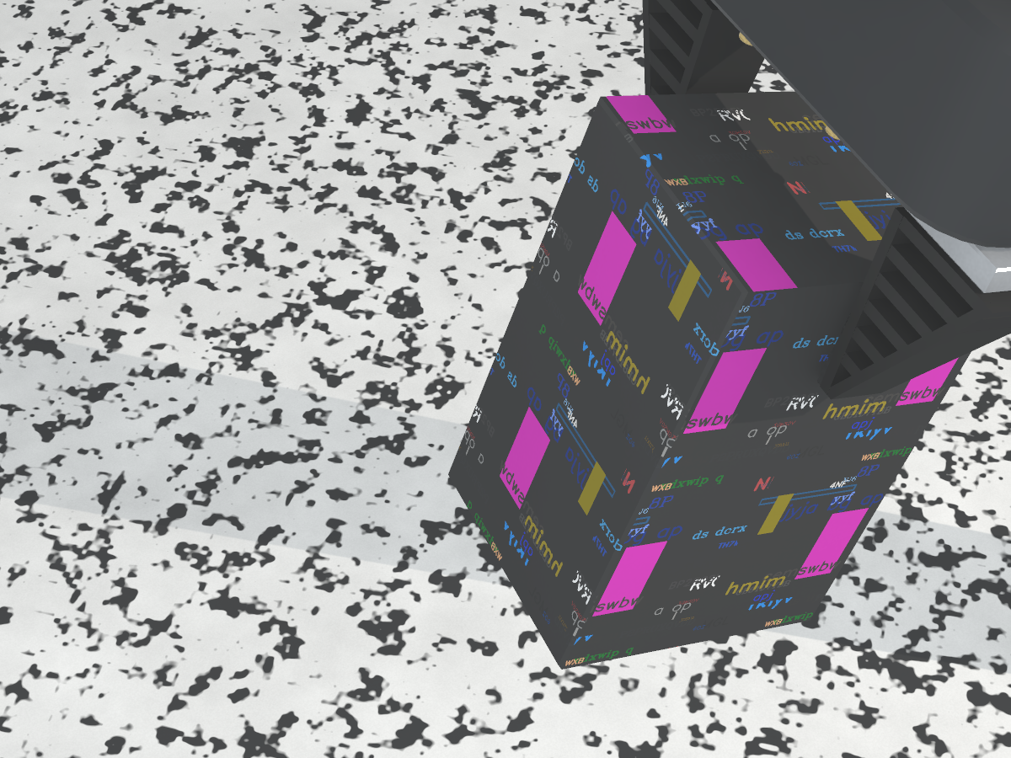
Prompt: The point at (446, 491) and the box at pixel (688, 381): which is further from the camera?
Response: The point at (446, 491)

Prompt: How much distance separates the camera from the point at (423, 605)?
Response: 870 mm

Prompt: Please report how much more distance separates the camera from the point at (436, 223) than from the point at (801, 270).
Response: 648 mm

